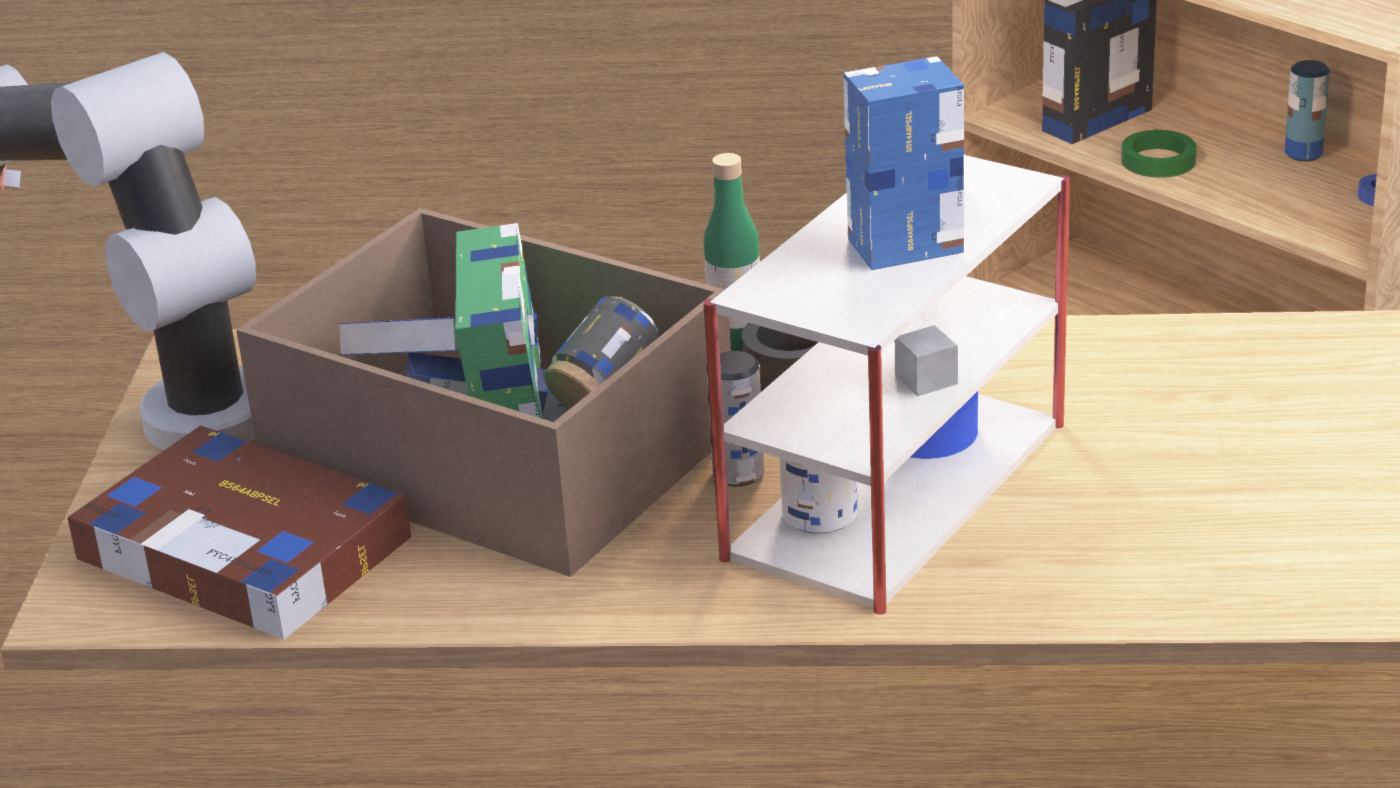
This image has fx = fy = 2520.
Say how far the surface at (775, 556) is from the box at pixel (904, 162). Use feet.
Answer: I'd say 1.4ft.
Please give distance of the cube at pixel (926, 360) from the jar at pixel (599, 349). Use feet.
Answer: Just about 1.1ft.
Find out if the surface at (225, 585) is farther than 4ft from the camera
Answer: yes
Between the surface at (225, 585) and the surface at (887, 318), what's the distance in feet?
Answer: Roughly 2.2ft.
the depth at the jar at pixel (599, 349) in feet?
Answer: Somewhere near 8.3ft.
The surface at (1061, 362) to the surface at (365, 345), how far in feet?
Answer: Close to 2.3ft.
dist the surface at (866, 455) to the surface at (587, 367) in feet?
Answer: 1.1ft
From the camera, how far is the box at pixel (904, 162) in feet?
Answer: It's 7.5ft away.
